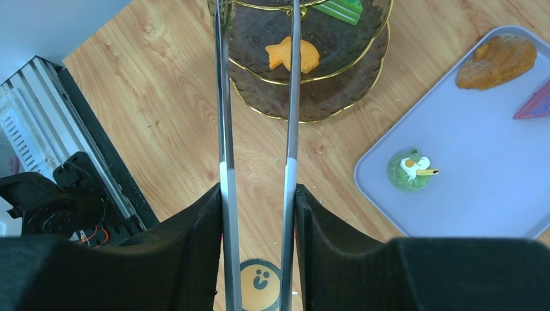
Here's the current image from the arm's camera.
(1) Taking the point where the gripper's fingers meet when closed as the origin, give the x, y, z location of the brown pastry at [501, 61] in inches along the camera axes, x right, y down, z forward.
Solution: [12.0, -5.5, 8.3]
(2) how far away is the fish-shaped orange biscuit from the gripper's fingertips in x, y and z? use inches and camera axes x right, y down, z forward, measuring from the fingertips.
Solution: [0.6, -5.3, 6.2]
